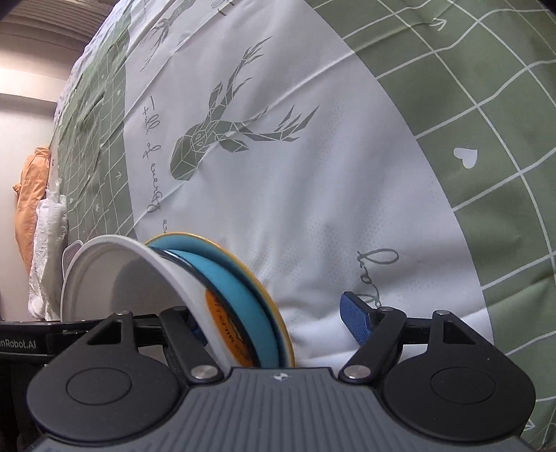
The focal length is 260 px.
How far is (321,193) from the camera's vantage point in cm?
16.6

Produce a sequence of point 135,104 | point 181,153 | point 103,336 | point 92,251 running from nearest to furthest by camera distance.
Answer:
point 103,336 → point 92,251 → point 181,153 → point 135,104

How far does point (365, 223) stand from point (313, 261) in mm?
42

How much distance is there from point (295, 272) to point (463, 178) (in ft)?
0.41

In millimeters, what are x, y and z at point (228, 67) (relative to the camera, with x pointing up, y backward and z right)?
(162, -211, -51)

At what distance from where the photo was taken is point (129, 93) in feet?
1.09

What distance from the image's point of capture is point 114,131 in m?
0.34

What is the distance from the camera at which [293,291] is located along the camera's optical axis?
0.18 meters

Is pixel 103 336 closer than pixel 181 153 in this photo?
Yes

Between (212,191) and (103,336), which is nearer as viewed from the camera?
(103,336)

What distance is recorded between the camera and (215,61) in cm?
22.1

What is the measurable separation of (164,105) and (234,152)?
0.15m

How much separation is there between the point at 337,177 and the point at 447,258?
0.08m

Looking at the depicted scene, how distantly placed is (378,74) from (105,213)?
0.41 m

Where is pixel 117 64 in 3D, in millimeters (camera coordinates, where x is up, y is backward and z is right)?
(373, -391, -357)

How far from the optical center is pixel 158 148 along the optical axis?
0.27 metres

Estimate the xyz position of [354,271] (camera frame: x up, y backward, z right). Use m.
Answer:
(-0.022, -0.154, 0.045)

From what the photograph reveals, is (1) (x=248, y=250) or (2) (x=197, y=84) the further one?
(2) (x=197, y=84)

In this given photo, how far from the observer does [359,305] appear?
11.4 cm

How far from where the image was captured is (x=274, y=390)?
1.95 inches

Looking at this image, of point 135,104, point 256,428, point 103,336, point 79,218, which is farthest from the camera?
point 79,218

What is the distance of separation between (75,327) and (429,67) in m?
0.27

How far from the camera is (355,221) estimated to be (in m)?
0.15
